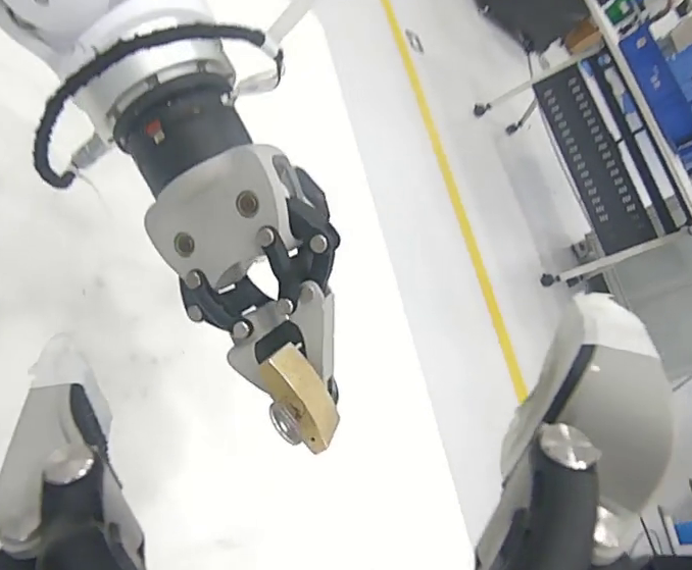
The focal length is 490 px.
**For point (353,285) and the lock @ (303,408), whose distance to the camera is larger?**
point (353,285)

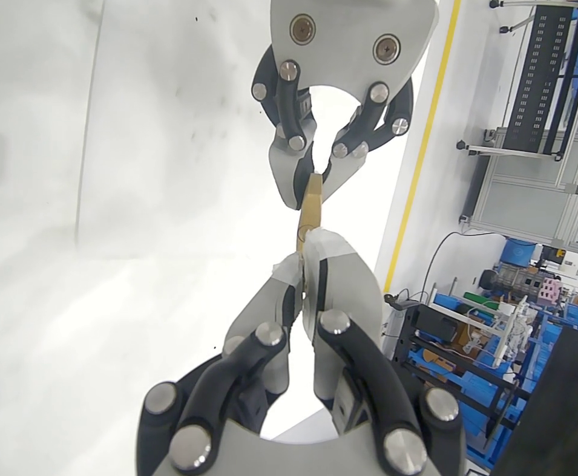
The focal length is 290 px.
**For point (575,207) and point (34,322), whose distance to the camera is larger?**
point (575,207)

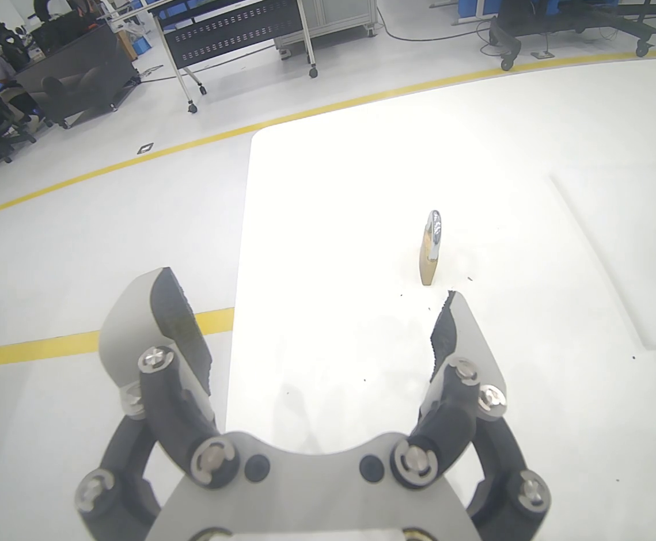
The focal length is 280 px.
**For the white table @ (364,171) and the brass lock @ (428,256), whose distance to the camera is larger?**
the white table

